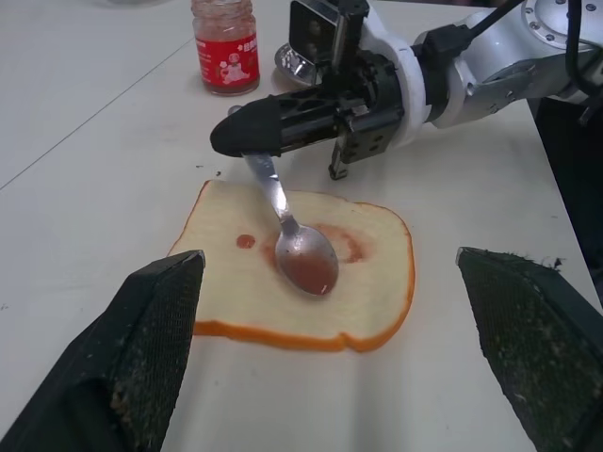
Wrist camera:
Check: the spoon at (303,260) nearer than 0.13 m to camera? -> no
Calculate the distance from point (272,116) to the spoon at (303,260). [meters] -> 0.079
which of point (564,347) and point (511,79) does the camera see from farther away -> point (511,79)
